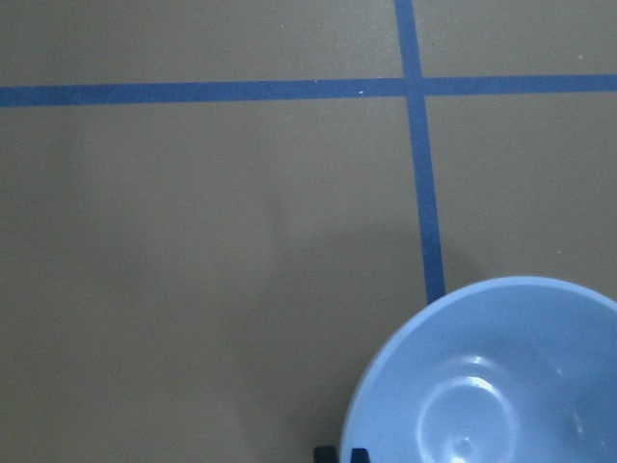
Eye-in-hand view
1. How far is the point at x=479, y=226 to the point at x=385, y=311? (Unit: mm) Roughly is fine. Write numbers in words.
sixty-six millimetres
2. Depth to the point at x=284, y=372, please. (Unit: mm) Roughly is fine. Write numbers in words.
two hundred twenty-four millimetres
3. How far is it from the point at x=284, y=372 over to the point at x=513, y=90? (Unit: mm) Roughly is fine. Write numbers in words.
one hundred ninety millimetres
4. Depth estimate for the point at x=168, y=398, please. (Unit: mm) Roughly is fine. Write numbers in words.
two hundred sixteen millimetres
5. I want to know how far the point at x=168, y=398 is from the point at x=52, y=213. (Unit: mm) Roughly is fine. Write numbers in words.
one hundred two millimetres
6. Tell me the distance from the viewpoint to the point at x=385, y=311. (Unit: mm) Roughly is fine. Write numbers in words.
two hundred thirty-three millimetres
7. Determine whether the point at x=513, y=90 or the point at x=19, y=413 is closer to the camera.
the point at x=19, y=413
